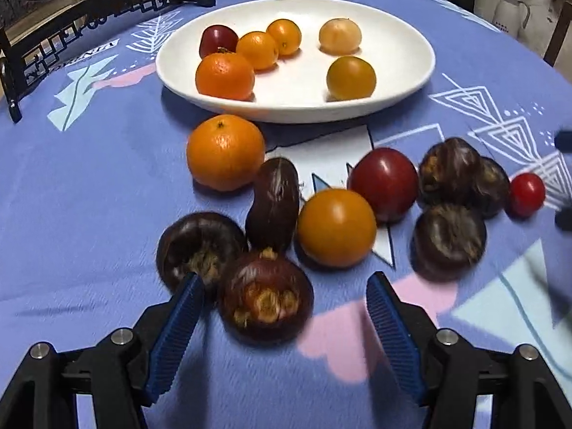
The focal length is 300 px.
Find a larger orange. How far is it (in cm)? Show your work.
Pixel: (227, 150)
Edges: (212, 188), (238, 116)
Apparent span = sqrt((238 - 212)**2 + (188 - 116)**2) = 77 px
Real span ~ 4.3 cm
Distance = focal length * real span / apparent span = 300 * 4.3 / 77 = 16.8 cm
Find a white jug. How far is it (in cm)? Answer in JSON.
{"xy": [507, 19], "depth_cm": 88.6}
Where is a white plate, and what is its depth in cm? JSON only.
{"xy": [292, 92], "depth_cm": 23.0}
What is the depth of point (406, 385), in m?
0.068
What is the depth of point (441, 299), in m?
0.131
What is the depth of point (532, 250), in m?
0.138
